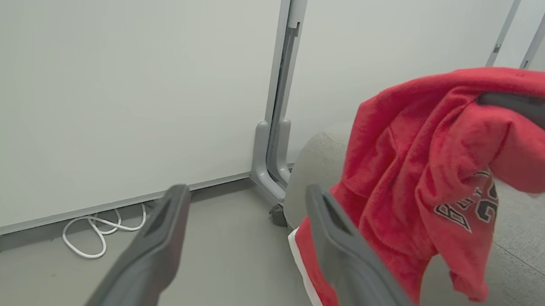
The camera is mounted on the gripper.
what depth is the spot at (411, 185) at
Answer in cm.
20.6 cm

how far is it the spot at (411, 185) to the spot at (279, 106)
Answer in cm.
70.8 cm

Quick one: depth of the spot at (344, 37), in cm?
90.4 cm

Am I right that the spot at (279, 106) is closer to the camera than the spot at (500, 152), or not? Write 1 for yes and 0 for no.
0

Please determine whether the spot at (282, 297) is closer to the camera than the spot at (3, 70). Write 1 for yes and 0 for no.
0

